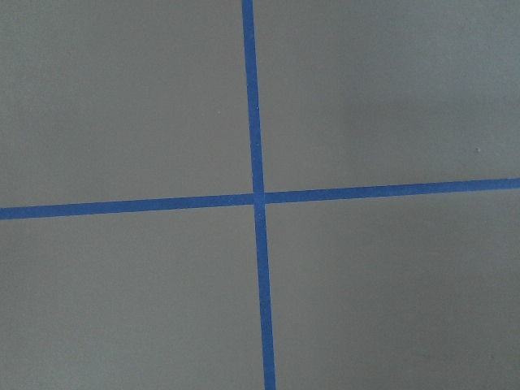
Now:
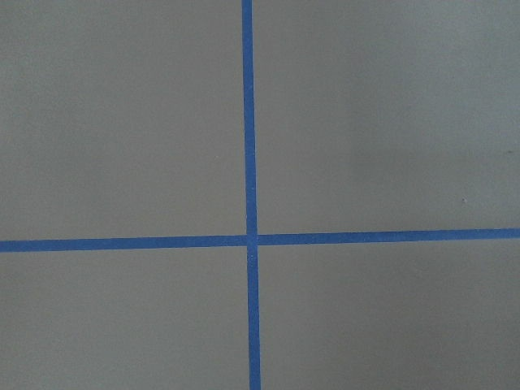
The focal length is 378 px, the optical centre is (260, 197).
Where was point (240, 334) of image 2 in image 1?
[250, 293]
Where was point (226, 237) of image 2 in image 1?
[232, 196]
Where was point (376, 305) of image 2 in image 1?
[388, 260]
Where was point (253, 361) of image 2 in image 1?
[264, 319]
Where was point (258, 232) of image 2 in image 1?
[265, 190]
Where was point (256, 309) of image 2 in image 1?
[265, 268]
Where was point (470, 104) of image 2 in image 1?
[484, 48]
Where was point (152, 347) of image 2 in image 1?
[162, 309]
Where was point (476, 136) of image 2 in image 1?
[491, 81]
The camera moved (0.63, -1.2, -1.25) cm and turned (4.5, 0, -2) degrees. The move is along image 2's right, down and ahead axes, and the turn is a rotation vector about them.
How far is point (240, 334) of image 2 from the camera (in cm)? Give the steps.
In image 1: (250, 293)
Lens distortion: small
With the camera's turn undone = (250, 293) rotated by (-4.5, 0, 2) degrees = (246, 325)
Parallax in y = 325 - 334 = -9 px, too small to triangulate
Depth ≈ 34.4 cm
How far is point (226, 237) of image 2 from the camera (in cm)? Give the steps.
In image 1: (232, 196)
Lens distortion: small
With the camera's turn undone = (232, 196) rotated by (-4.5, 0, 2) degrees = (231, 225)
Parallax in y = 225 - 237 = -12 px
Pixels from centre = 225 - 197 = 28 px
Depth = (focal length × move down - pixels from centre × move ahead) / parallax = (378 × (-1.2) - 28 × (-1.25)) / (-12) = (-453.6 - (-35)) / (-12) = -418.6 / (-12) = 34.9 cm
